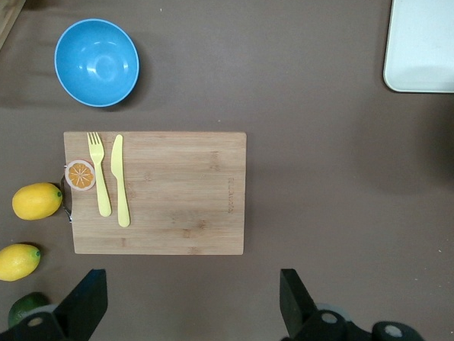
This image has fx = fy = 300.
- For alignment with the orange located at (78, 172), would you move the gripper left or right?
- Looks like left.
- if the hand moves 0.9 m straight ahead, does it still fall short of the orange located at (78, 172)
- Nope.
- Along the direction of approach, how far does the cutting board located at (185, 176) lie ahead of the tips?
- Approx. 38.1 cm.
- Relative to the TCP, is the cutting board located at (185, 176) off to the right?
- Nope.
